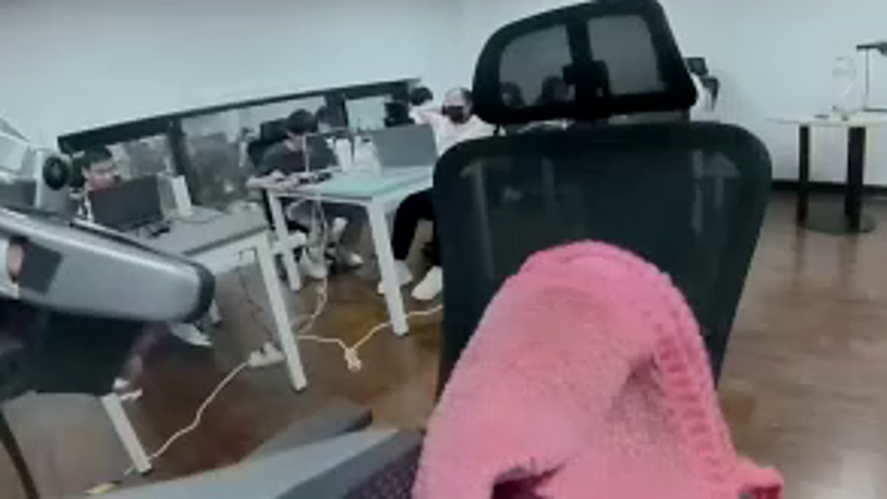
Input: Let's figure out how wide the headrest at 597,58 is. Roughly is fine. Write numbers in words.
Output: Sixteen centimetres.
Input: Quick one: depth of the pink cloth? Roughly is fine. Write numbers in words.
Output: Ten centimetres.
